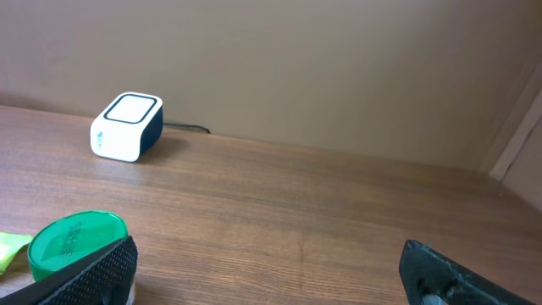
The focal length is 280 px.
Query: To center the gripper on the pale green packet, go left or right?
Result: left
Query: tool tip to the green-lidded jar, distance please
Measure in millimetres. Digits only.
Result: 196
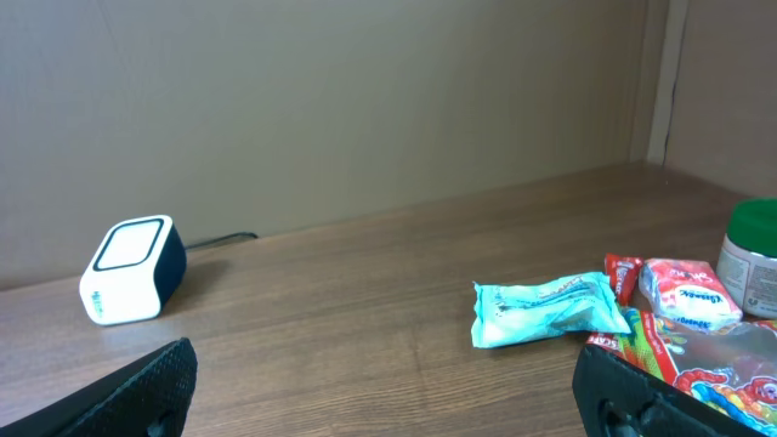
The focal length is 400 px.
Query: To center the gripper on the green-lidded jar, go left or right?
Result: right
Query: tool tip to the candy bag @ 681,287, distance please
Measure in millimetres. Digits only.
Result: 349
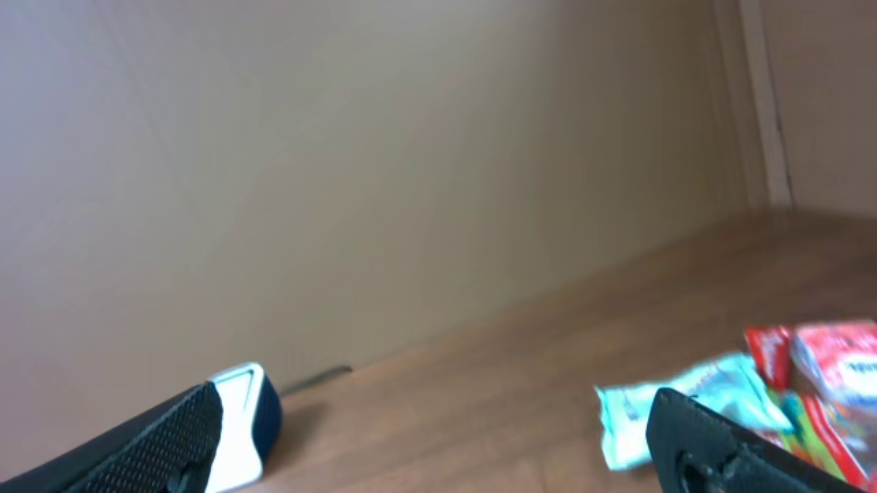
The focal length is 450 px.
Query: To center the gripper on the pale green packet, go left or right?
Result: right
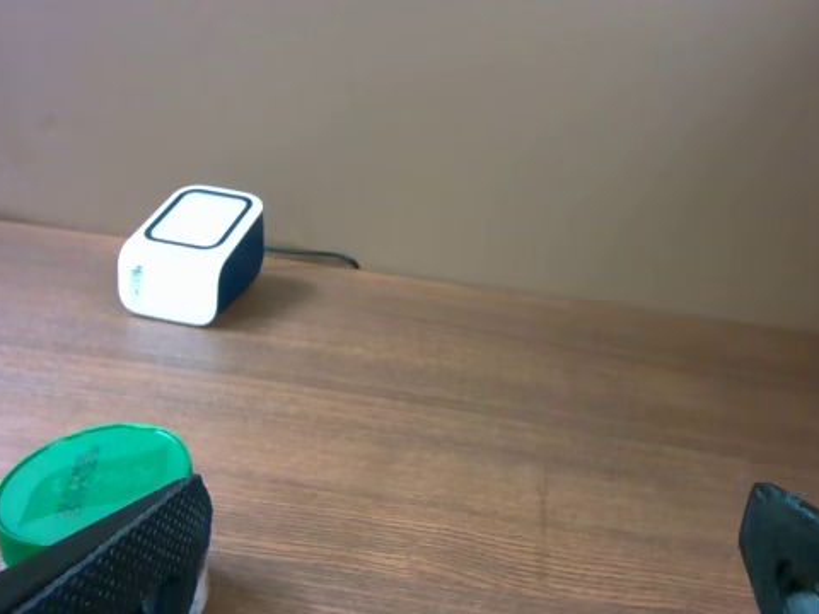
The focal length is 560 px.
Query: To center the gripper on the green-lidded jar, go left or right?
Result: left
